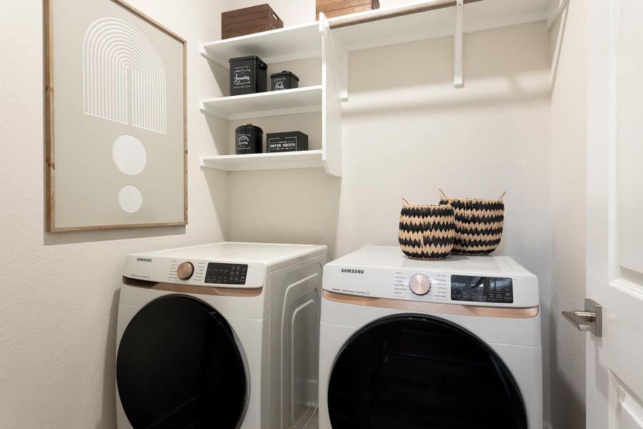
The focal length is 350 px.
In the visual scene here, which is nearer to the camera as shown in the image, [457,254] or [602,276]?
[602,276]

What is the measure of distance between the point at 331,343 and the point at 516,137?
1262mm

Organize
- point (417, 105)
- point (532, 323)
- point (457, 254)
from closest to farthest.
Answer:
point (532, 323) → point (457, 254) → point (417, 105)

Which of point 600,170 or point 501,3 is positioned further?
point 501,3

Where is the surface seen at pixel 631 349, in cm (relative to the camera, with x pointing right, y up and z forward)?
(55, -24, 62)

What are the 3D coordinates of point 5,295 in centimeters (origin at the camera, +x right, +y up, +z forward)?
(-98, -25, 108)

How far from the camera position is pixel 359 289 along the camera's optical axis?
1105 millimetres

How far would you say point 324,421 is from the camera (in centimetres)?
113

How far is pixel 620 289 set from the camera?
2.18 feet

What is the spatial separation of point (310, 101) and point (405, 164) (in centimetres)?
60

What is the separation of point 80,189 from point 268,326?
86cm

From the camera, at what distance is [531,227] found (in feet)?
5.25

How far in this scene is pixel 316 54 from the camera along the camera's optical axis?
1935 mm

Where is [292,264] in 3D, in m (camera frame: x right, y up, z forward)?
(-0.12, -0.20, 1.41)

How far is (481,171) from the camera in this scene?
5.47 feet

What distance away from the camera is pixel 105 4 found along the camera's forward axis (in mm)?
1372

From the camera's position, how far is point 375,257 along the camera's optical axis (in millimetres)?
1337

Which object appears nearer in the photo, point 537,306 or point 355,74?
point 537,306

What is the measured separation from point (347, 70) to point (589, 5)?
123 cm

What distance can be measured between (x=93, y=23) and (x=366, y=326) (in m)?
1.49

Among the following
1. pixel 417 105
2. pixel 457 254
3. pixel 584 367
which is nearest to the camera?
pixel 584 367

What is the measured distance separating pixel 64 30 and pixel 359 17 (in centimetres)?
117

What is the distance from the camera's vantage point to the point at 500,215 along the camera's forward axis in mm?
1392
